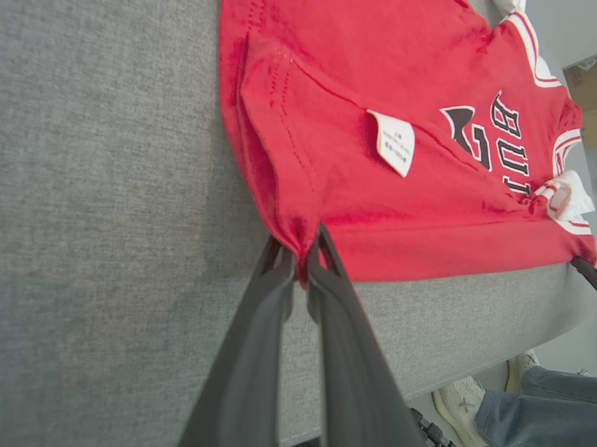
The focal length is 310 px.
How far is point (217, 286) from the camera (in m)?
0.113
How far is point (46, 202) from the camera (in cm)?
8.6
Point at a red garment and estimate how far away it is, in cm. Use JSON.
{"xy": [332, 55], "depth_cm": 14.9}
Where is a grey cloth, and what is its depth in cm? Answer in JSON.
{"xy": [75, 231], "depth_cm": 9.0}
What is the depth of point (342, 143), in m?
0.148
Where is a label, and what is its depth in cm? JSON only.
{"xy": [397, 136], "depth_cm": 16.6}
